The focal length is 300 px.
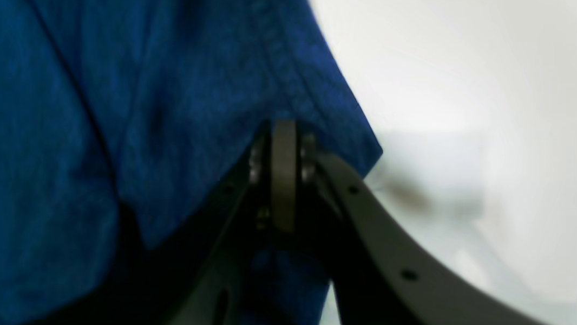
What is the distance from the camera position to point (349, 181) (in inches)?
3.36

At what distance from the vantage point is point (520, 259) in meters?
0.108

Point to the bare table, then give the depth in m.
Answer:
[484,81], 0.097 m

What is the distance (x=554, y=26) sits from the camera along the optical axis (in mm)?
90

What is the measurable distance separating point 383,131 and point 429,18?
3.8 cm

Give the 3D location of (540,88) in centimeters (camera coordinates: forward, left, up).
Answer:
(9.5, -8.1, 2.4)

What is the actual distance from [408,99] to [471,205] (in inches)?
1.78

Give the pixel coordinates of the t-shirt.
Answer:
[51, 108]

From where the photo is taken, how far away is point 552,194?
0.101 m

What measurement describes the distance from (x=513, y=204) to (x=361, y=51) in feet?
0.249

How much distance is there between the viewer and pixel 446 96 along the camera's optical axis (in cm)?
10.0

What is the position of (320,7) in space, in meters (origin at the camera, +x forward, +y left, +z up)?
(0.101, -0.011, 0.052)

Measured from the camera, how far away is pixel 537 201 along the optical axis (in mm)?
102

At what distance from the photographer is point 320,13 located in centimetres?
10.2

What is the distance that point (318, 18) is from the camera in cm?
10.2

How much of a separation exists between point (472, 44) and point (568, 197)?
0.062 meters
